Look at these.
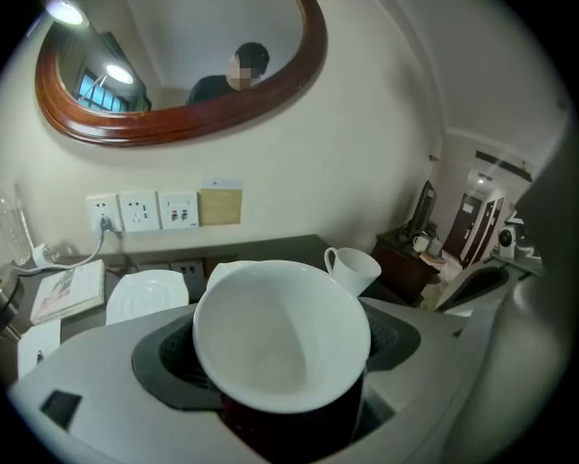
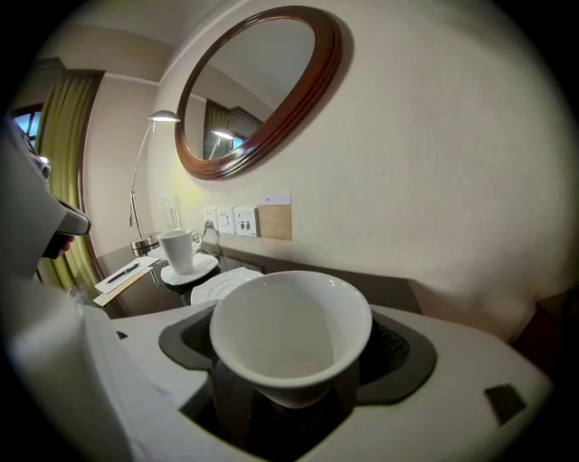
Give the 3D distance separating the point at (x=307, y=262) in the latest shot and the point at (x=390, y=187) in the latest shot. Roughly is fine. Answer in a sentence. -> I get 26 cm.
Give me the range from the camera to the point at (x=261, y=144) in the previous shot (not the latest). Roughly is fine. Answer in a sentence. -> That's 31 cm.
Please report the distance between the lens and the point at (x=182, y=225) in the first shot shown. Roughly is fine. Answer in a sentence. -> I'd estimate 28 cm.
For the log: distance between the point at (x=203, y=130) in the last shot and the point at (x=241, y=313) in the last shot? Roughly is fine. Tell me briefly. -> 197 cm or so.
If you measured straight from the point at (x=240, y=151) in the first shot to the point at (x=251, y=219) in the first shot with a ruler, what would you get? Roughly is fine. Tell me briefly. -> Just about 18 cm.
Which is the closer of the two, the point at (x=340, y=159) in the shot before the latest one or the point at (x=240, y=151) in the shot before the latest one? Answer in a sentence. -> The point at (x=240, y=151) in the shot before the latest one sits closer.
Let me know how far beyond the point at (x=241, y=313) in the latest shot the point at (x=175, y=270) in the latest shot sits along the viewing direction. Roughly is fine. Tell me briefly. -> 18 cm more distance.
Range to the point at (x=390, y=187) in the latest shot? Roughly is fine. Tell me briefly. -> About 23 cm from the camera.
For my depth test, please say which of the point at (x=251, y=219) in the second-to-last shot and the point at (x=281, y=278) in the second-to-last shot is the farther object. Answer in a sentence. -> The farther one is the point at (x=251, y=219) in the second-to-last shot.
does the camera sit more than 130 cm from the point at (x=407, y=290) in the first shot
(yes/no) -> no
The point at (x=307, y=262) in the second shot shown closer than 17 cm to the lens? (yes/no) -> no
